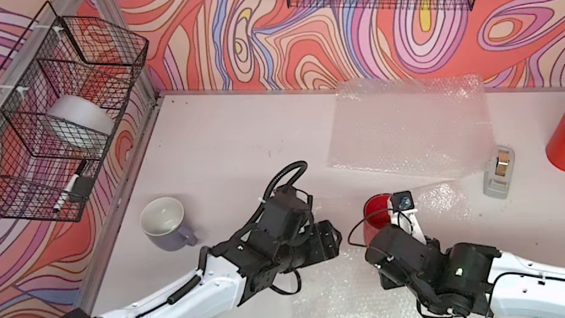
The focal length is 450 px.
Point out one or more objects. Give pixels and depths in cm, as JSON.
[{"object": "flat bubble wrap sheet stack", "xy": [442, 121], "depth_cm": 114.7}, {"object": "lavender ceramic mug", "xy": [167, 232], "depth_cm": 87.3}]
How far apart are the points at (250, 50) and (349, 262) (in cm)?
59.5
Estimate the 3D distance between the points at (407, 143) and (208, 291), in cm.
67.0
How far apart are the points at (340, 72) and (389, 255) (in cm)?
72.9
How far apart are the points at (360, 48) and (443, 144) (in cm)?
32.8
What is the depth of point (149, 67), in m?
1.19
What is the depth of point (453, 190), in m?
1.00
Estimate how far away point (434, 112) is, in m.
1.18
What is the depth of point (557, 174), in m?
1.06
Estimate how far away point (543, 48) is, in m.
1.18
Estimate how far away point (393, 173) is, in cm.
105.5
